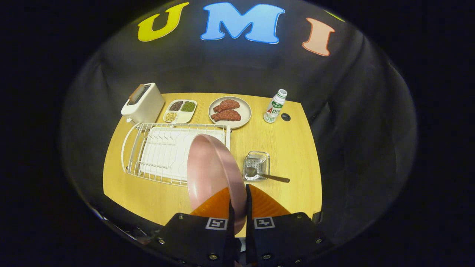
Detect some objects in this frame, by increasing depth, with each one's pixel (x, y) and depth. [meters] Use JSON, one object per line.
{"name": "spoon", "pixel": [250, 171], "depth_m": 0.393}
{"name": "square glass dish", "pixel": [260, 161], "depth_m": 0.421}
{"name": "white dish rack", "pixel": [159, 152], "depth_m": 0.422}
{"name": "white bottle", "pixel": [274, 109], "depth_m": 0.470}
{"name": "white divided plate", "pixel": [182, 117], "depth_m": 0.516}
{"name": "brown meat piece", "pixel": [229, 115], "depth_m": 0.538}
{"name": "brown meat piece", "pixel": [228, 104], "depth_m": 0.572}
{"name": "round white plate", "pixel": [244, 110], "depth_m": 0.576}

